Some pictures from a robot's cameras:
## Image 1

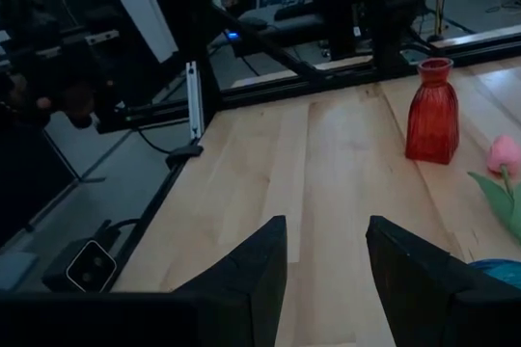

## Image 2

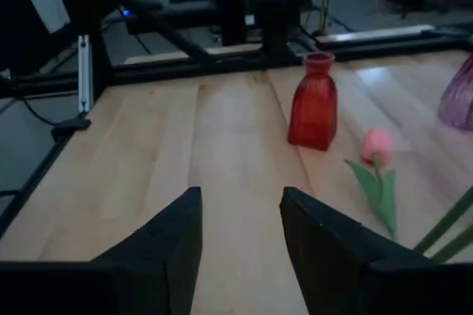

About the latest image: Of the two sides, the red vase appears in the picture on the right.
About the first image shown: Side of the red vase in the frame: right.
